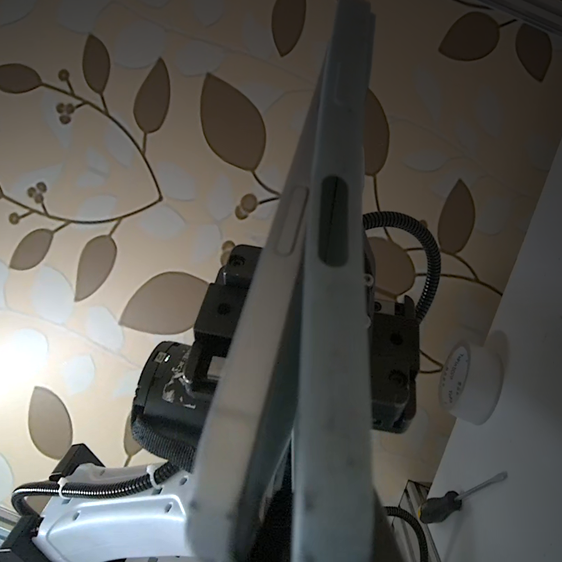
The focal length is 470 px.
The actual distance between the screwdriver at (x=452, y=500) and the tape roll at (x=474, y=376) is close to 14.7 cm.
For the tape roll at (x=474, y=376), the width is 8.1 cm.
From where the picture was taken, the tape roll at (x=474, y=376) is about 59.1 cm away.
